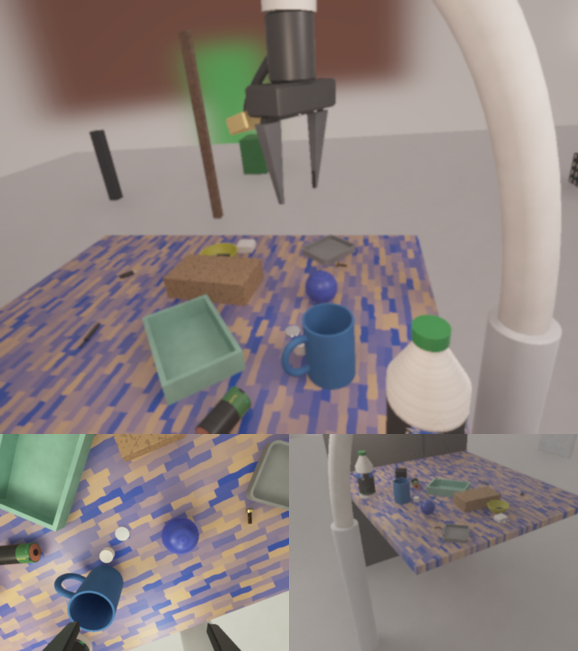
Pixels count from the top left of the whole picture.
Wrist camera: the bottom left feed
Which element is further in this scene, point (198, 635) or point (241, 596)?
point (198, 635)

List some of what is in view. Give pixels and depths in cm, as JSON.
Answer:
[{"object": "battery", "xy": [19, 554], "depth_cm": 29.2}, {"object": "bolt", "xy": [249, 515], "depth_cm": 28.9}, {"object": "tray", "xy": [42, 475], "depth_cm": 28.6}, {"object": "ball", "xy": [180, 535], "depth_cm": 25.3}, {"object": "coin", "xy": [122, 533], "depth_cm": 31.0}, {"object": "cap", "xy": [106, 555], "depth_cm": 30.6}]

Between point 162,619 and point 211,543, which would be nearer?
point 211,543

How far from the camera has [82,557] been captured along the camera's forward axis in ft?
1.069

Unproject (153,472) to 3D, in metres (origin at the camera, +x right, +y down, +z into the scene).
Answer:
(0.013, -0.107, 0.284)

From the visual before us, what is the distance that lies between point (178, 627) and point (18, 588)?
1.022ft

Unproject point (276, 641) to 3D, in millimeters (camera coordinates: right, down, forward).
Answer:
(791, 595, 1111)

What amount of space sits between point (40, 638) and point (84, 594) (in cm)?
16.9

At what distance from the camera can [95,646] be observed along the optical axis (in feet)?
1.247

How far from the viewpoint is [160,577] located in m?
0.332

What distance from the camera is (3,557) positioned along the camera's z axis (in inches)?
11.58

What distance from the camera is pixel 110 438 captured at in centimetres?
27.2

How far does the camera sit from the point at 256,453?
27.3cm

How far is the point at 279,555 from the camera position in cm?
31.5

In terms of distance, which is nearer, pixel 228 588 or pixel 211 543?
pixel 211 543

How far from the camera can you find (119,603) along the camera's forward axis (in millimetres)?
350

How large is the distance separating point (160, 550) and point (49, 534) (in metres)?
0.192

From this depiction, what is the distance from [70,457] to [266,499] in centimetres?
30.7
